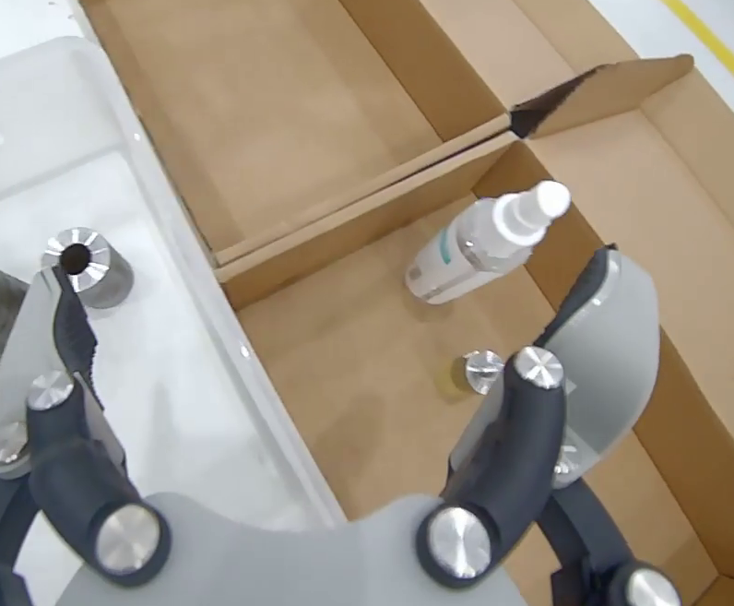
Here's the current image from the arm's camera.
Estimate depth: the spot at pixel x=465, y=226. 9.0 in
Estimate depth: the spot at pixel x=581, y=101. 11.2 in
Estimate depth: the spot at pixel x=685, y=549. 12.7 in
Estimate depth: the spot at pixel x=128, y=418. 10.4 in
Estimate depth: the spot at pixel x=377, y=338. 12.0 in
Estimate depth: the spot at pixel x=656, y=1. 57.9 in
